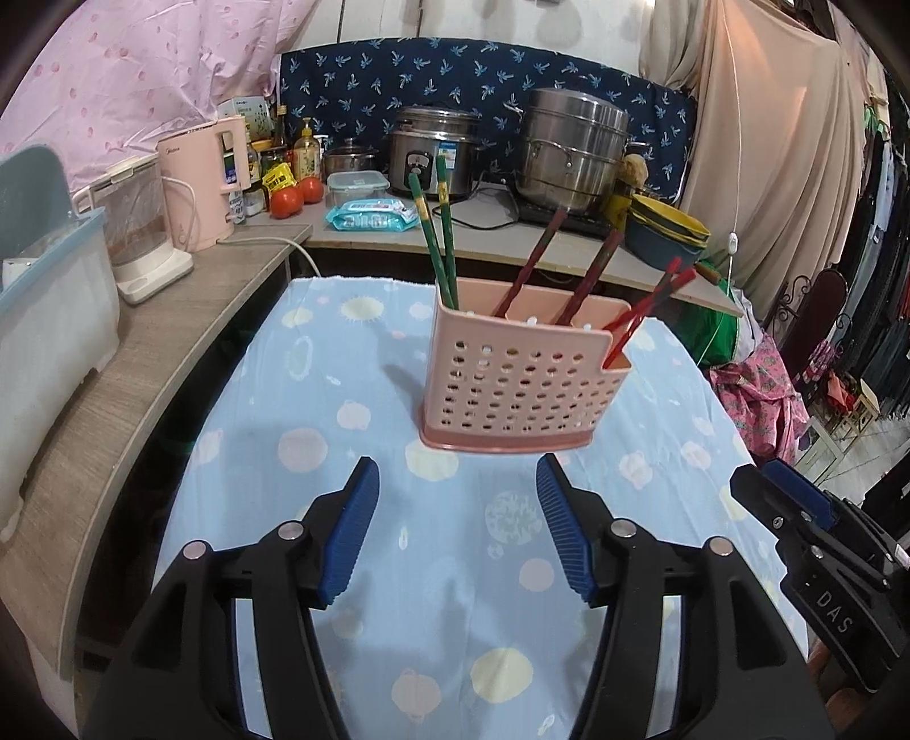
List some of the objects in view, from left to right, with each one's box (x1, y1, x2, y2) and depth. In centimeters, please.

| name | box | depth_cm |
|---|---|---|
| pink electric kettle | [156, 116, 250, 252] | 41.8 |
| red tomato | [269, 186, 303, 219] | 68.5 |
| red tomato | [297, 176, 324, 204] | 76.3 |
| stainless steel steamer pot | [322, 138, 377, 180] | 88.8 |
| blue wet wipes pack | [325, 198, 419, 232] | 65.6 |
| clear plastic container | [326, 170, 390, 208] | 70.8 |
| silver rice cooker | [389, 106, 481, 199] | 73.7 |
| green chopstick | [408, 172, 454, 309] | 25.5 |
| pink plastic basket | [420, 278, 631, 453] | 28.3 |
| green chopstick | [436, 155, 459, 310] | 23.9 |
| red chopstick | [493, 209, 567, 318] | 26.7 |
| stainless steel steamer pot | [507, 88, 628, 213] | 67.3 |
| red chopstick | [555, 229, 624, 326] | 27.8 |
| red chopstick | [602, 267, 697, 331] | 23.0 |

